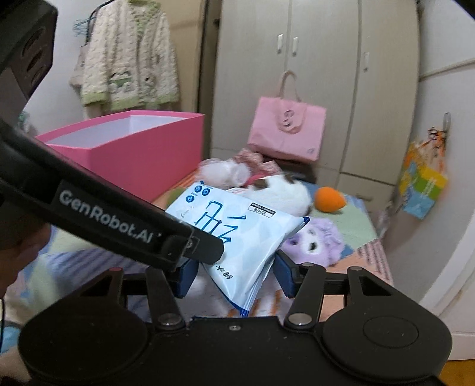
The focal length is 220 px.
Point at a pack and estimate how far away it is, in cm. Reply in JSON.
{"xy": [237, 226], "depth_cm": 15.5}
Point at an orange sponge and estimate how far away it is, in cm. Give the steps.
Location: (329, 199)
Edges: (330, 187), (330, 213)
Apparent size = 213 - 187 = 26 px
True size ≈ 4.1 cm
Depth = focal length * true size / apparent size = 220 * 4.1 / 26 = 34.7 cm
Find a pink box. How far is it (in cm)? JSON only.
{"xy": [142, 154], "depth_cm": 26.6}
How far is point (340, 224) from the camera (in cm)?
31.4
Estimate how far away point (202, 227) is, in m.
0.164
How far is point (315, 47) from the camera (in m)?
0.803
